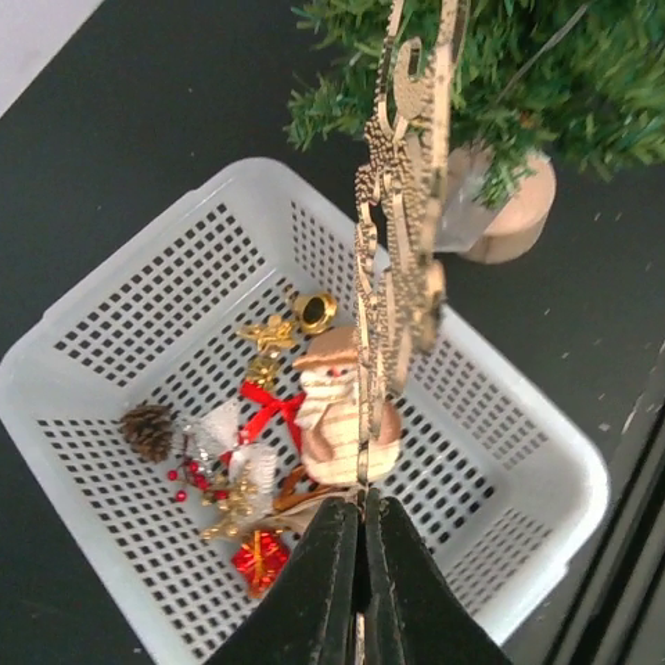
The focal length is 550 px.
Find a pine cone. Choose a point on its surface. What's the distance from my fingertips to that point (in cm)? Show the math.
Where the fingertips would meet: at (363, 524), depth ≈ 9.6 cm
Pine cone: at (147, 431), depth ≈ 42.0 cm
Forward = object depth - fingertip depth = 42.0 - 9.6 = 32.4 cm
Right of the fingertips ≈ -16.5 cm
Down from the fingertips ≈ 4.1 cm
Distance = sqrt(forward^2 + right^2 + down^2) = sqrt(32.4^2 + (-16.5)^2 + 4.1^2) = 36.6 cm
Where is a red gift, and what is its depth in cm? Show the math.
Location: (259, 561)
Opposite edges: (244, 578), (280, 536)
Size in the image = sqrt((280 - 244)^2 + (578 - 536)^2) = 55 px
True size ≈ 3.6 cm
Distance from the camera = focal length * true size / size in the image = 550 * 3.6 / 55 = 36.0 cm
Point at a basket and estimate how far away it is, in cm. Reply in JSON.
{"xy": [556, 459], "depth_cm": 33.1}
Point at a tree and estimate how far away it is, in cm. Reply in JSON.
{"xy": [581, 71], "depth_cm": 26.1}
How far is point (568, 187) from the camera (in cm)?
48.3
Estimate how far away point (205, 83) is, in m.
0.57
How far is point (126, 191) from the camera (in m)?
0.54
